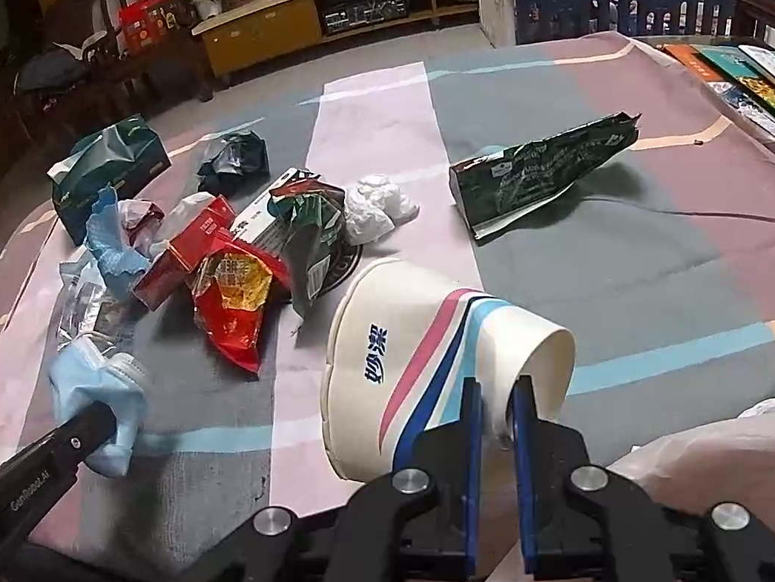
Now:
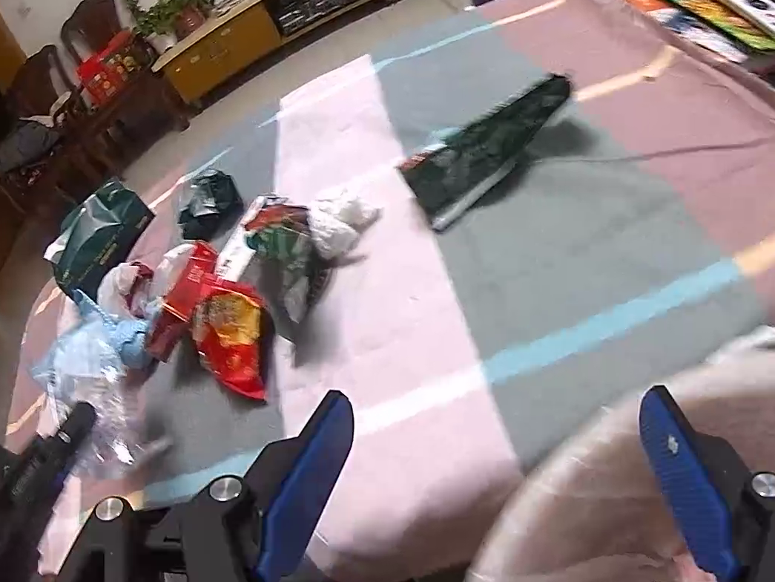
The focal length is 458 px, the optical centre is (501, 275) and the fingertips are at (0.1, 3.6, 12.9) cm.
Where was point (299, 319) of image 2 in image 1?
[313, 299]
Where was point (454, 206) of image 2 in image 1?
[499, 221]
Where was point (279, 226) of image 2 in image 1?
[316, 195]
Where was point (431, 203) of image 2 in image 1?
[476, 213]
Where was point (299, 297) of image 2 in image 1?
[319, 275]
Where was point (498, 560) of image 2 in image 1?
out of view
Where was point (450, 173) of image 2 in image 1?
[502, 186]
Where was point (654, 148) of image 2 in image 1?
[700, 208]
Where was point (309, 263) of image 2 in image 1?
[335, 243]
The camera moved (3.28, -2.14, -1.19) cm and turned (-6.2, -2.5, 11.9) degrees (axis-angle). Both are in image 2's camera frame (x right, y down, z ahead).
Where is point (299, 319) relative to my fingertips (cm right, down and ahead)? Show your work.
In image 1: (313, 299)
Lens distortion: too large to triangulate
Depth ≈ 28.2 cm
Right of the camera ≈ -13.4 cm
Down from the camera ≈ 2.9 cm
Offset = (right, down, depth) − fingertips = (-13.4, 2.9, 28.2) − (0.1, 3.6, 12.9) = (-13.5, -0.7, 15.3) cm
Between the fingers? no
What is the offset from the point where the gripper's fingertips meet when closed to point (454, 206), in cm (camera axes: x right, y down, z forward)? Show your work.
In image 1: (499, 221)
Lens distortion: small
Corrected for the turn = (499, 221) rotated by (6.2, 2.5, -11.9) degrees = (503, 170)
Parallax in x = 503 − 454 = 49 px
Pixels from centre = 503 − 501 = 2 px
Depth = (focal length × move right − pixels from centre × move ahead) ÷ parallax = (458 × 3.28 − 2 × (-1.19)) ÷ 49 = (1502.24 − (-2.38)) ÷ 49 = 1504.62 ÷ 49 = 30.7 cm
Right of the camera = (x − centre x) × depth ÷ focal length = (454 − 501) × 30.7 ÷ 458 = -3.2 cm
Down from the camera = (y − centre y) × depth ÷ focal length = (206 − 275) × 30.7 ÷ 458 = -4.6 cm
Offset = (right, down, depth) − fingertips = (-3.2, -4.6, 30.7) − (0.1, 3.6, 12.9) = (-3.3, -8.2, 17.8) cm
Between the fingers? no
